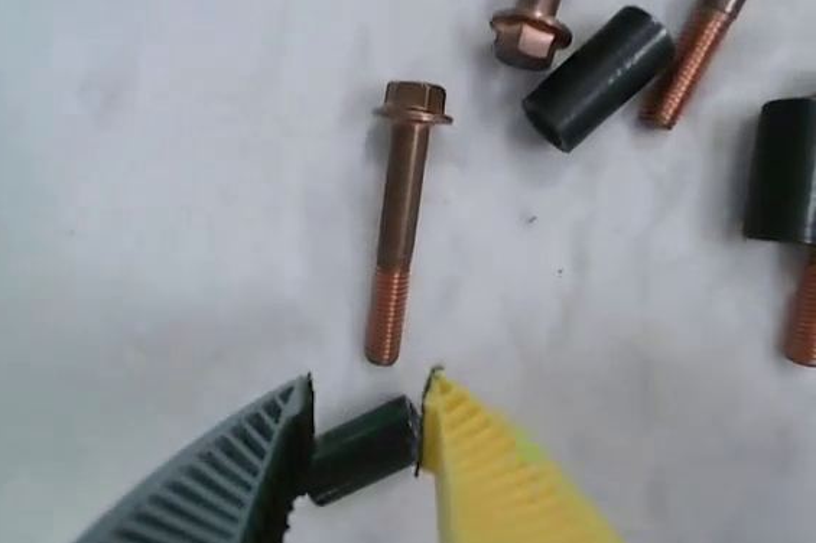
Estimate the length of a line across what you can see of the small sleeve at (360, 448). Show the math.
Real span ~ 1.8 cm
Opposite edges: (348, 420), (375, 482)
Apparent span = sqrt((375 - 348)**2 + (482 - 420)**2) = 68 px
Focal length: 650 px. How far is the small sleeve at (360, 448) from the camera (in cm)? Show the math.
Distance from the camera = focal length * real span / apparent span = 650 * 1.8 / 68 = 17.2 cm
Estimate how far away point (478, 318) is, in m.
0.18
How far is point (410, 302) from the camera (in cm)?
17.8
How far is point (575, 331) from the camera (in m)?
0.17
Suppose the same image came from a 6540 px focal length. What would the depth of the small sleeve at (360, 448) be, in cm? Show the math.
Distance from the camera = focal length * real span / apparent span = 6540 * 1.8 / 68 = 173.1 cm
